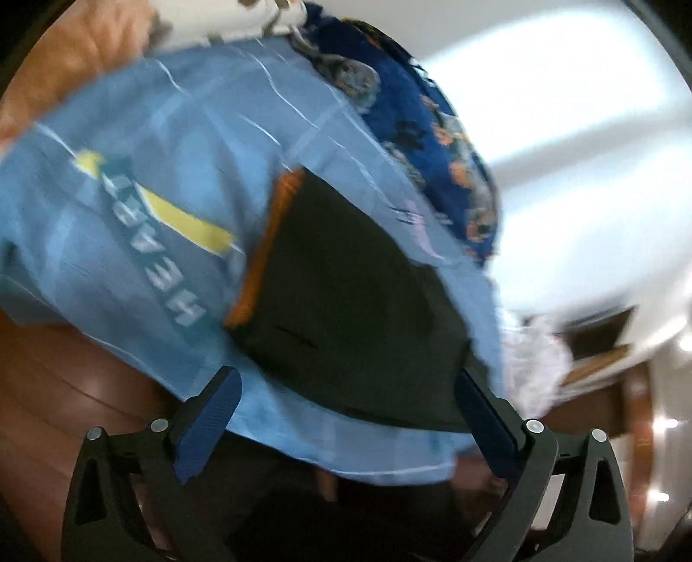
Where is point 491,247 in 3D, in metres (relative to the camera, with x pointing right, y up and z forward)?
(0.532, 0.166, 0.874)

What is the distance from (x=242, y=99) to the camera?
0.211 m

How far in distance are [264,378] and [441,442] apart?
0.328 meters

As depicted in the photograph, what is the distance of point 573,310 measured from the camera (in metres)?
1.183

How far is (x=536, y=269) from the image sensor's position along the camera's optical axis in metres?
0.980

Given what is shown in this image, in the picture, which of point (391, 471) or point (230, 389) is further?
point (391, 471)

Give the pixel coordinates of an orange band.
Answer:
[260,255]

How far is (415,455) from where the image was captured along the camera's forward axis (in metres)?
0.295

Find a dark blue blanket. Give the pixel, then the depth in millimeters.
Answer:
[437, 130], 471 millimeters

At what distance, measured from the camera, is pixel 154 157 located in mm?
136

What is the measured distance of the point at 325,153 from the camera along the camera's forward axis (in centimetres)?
29.0

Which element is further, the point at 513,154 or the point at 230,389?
the point at 513,154

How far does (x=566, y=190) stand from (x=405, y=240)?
72.9 cm

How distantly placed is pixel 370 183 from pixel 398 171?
15.2 centimetres

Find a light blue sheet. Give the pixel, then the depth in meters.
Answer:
(143, 208), 0.129 meters

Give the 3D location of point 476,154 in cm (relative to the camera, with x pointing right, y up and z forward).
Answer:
(36.2, 38.6, 61.0)

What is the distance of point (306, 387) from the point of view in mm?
187

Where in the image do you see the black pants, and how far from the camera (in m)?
[346,298], 0.233 m

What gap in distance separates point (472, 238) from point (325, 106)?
529 millimetres

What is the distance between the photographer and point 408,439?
0.959 ft
